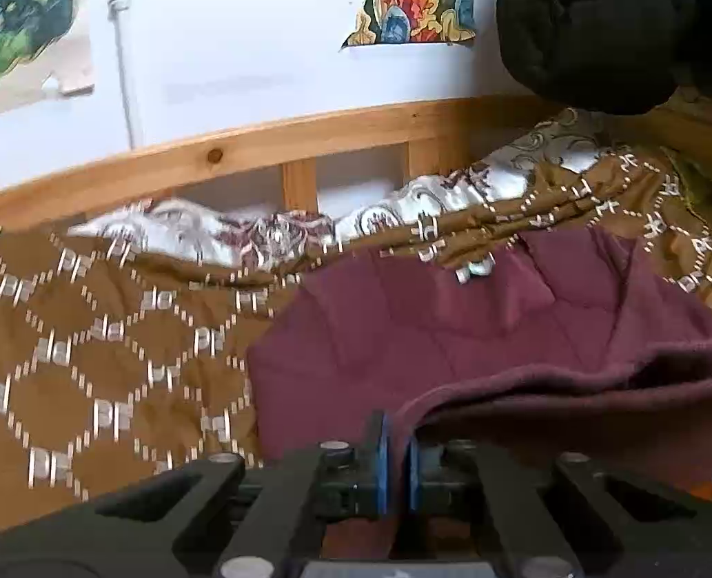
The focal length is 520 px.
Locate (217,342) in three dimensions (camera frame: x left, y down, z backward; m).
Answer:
(0.134, 0.051, -0.481)

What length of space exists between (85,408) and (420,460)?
0.339 meters

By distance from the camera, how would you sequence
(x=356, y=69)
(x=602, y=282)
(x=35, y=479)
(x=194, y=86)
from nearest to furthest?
(x=35, y=479), (x=602, y=282), (x=194, y=86), (x=356, y=69)

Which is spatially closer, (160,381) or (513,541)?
(513,541)

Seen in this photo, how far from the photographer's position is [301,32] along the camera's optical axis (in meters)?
0.651

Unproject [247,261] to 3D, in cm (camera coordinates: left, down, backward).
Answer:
(13.0, -3.3, -60.2)

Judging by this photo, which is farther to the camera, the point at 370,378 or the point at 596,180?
the point at 596,180

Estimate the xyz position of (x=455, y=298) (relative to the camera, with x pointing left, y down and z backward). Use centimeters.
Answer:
(-10.1, 1.0, -51.0)

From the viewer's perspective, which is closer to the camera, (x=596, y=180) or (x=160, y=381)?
(x=160, y=381)

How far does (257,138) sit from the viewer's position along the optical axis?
0.623m

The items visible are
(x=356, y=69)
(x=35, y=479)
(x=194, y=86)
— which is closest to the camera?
(x=35, y=479)

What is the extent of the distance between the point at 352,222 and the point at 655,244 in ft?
1.267

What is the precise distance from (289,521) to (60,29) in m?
0.682

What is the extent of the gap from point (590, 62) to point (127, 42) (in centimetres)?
56.7

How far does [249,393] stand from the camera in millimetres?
440

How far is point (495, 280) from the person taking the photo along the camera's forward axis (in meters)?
0.529

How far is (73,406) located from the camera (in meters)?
0.347

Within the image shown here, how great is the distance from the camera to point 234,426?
1.316 ft

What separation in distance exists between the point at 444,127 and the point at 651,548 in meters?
0.730

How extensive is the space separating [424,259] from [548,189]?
18.0cm

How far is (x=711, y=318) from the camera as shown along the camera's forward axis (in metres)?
0.424

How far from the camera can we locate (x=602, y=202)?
0.579 m

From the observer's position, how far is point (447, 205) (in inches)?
26.92
